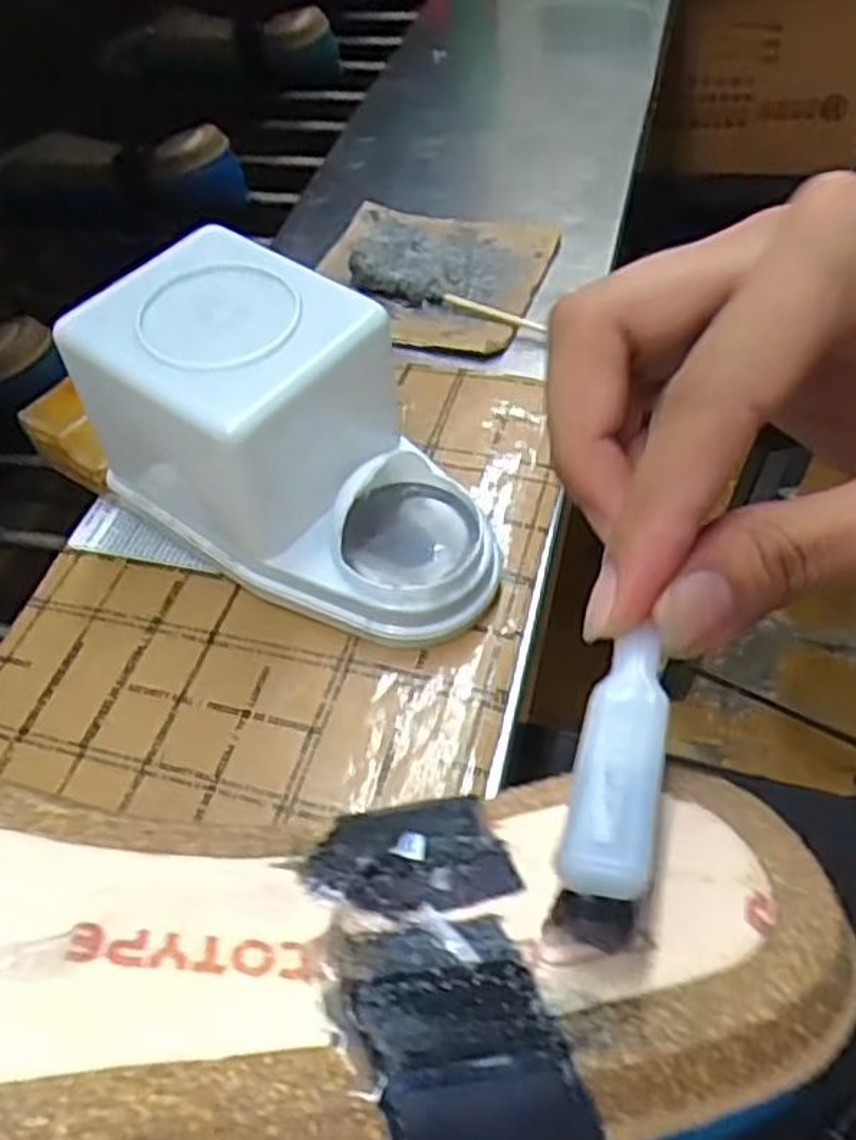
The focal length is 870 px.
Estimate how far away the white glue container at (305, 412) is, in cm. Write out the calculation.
Edges: (197, 229), (405, 644)
Physical span ≈ 20.3 cm
Span in the image = sqrt((405 - 197)^2 + (644 - 229)^2) = 464 px
Distance from the camera = focal length * physical span / span in the image = 870 * 20.3 / 464 = 38.1 cm
